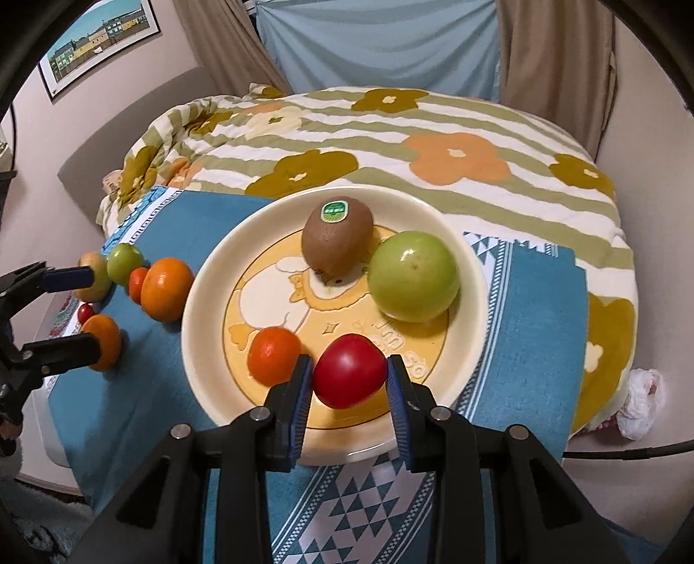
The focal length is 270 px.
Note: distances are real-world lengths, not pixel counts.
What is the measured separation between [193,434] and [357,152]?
2.277 feet

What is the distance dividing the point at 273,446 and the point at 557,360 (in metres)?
0.170

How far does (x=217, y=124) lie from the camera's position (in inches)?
36.43

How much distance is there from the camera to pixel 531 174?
1.623 ft

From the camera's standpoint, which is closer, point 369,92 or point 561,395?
point 561,395

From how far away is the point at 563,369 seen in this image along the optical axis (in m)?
0.126

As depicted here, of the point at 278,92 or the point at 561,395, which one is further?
the point at 278,92

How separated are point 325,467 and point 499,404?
0.358 feet

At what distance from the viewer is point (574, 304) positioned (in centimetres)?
14.5

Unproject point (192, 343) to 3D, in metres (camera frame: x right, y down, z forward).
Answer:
(-0.104, 0.032, 0.154)

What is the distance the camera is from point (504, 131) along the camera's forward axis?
592 millimetres

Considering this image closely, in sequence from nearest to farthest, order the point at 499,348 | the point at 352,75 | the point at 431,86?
the point at 499,348 < the point at 431,86 < the point at 352,75

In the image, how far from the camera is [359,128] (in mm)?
703

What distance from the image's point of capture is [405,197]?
0.188m

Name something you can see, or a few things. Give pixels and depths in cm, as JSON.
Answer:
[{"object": "small tangerine", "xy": [274, 356], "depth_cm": 13.5}, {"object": "red tomato", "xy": [349, 376], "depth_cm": 10.5}, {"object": "kiwi", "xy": [337, 243], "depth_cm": 17.2}, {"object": "cream plate", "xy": [208, 304], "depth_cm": 18.1}, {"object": "green fruit", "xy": [413, 276], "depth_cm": 13.3}]

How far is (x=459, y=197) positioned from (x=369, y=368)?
0.508m

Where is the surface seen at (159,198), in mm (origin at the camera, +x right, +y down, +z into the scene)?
(-333, -172, 360)

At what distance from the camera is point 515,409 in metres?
0.125
